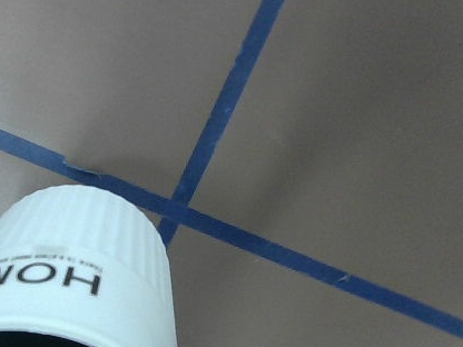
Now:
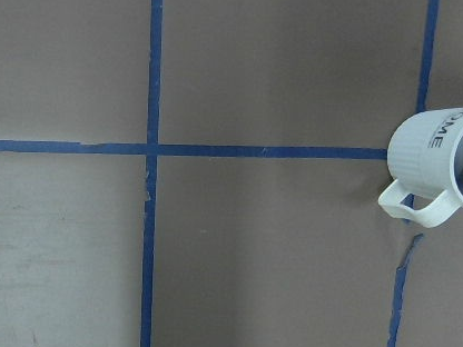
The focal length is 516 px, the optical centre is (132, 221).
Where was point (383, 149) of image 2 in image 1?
out of view
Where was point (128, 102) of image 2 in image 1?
[168, 124]
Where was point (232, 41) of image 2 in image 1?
[375, 92]
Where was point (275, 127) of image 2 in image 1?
[377, 250]
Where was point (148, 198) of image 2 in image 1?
hidden
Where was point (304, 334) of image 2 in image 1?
out of view
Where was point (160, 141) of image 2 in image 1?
[193, 204]
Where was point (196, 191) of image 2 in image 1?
[216, 298]
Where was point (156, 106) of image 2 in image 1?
[210, 147]
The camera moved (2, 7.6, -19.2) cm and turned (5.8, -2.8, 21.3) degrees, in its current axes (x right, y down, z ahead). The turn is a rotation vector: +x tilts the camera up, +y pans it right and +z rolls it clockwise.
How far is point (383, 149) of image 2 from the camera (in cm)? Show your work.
In image 1: out of view, so can't triangulate
Depth by eye ≈ 47.2 cm
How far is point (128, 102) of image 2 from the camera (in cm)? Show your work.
In image 1: (168, 124)
Lens distortion: small
Without the rotation = (168, 124) rotated by (-5.8, 2.8, -21.3) degrees = (164, 165)
Disparity in y = 165 - 102 = 63 px
Pixels from centre = 165 - 221 = -56 px
Depth = (focal length · move down - pixels from centre · move ahead) / disparity = (516 · 7.6 - (-56) · (-19.2)) / 63 = (3921.6 - 1075.2) / 63 = 2846.4 / 63 = 45.2 cm
